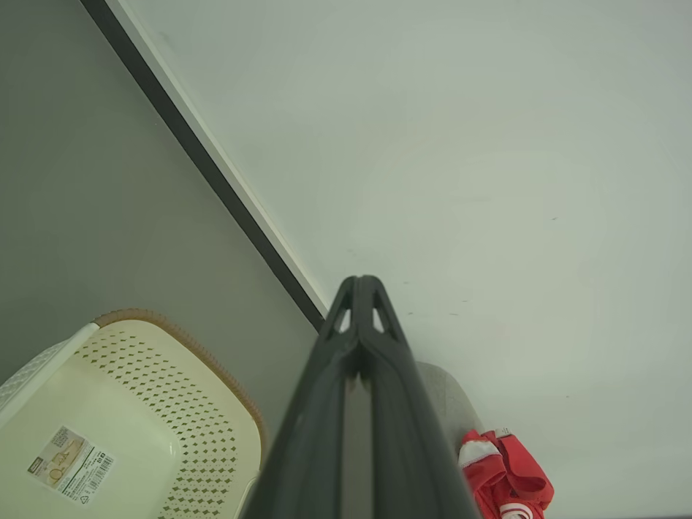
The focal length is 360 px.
Question: If I'm looking through this camera, how far away is the surface at (678, 214) in centimetres? Reply in plain English.
Answer: Relative to the camera, the surface at (678, 214) sits at a depth of 57.6 centimetres.

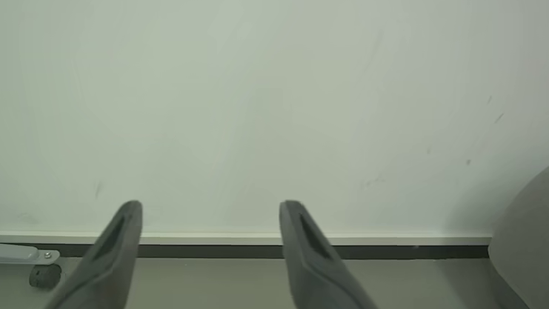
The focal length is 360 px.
Question: If I'm looking through this camera, how far away is the surface at (34, 124) in centimetres? Reply in plain English.
Answer: Relative to the camera, the surface at (34, 124) sits at a depth of 62.0 centimetres.

